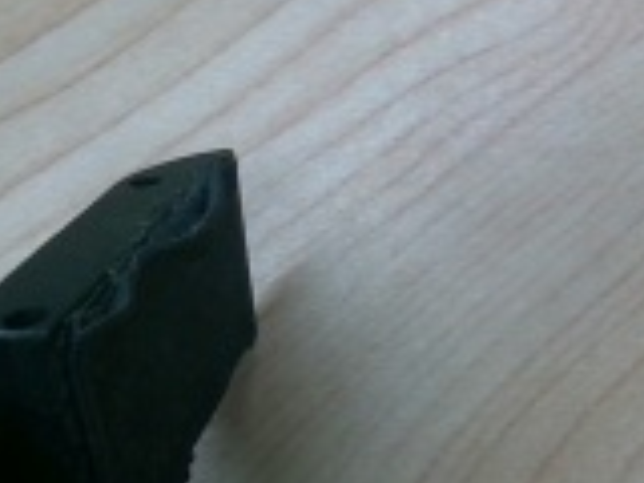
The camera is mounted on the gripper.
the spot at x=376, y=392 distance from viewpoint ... 101 mm
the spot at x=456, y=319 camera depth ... 103 mm
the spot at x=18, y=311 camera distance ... 70 mm
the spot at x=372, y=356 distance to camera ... 103 mm
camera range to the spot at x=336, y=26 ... 122 mm
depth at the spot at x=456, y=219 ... 107 mm
